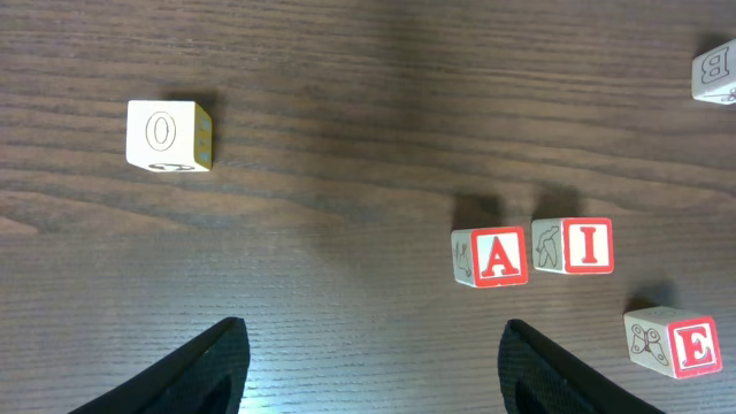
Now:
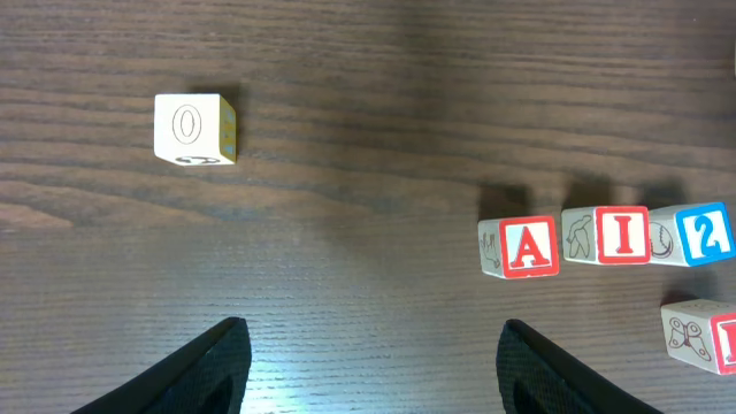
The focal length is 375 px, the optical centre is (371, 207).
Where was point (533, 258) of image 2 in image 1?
[503, 267]
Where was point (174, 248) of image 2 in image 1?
[145, 256]
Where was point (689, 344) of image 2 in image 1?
[649, 349]
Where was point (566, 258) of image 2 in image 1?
[535, 267]
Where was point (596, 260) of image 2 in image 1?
[563, 269]
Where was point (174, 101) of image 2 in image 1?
[148, 108]
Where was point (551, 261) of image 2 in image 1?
[520, 270]
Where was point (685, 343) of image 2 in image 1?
[646, 348]
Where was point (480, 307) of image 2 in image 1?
[452, 315]
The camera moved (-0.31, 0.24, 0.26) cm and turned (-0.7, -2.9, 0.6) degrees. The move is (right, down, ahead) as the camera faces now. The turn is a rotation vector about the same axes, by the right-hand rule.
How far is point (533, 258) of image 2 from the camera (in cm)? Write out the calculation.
In image 1: (503, 267)
Lens distortion: small
With the camera's turn undone = (503, 267) rotated by (0.7, 2.9, -0.6) degrees = (525, 262)
Disparity in x = 525 - 533 = -8 px, too small to triangulate
Depth by eye ~ 18.6 cm
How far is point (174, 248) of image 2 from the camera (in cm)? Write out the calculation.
In image 1: (145, 256)
Lens distortion: small
With the camera's turn undone = (145, 256) rotated by (0.7, 2.9, -0.6) degrees = (171, 252)
Disparity in y = 252 - 248 = 4 px, too small to triangulate
Depth by eye ~ 20.1 cm
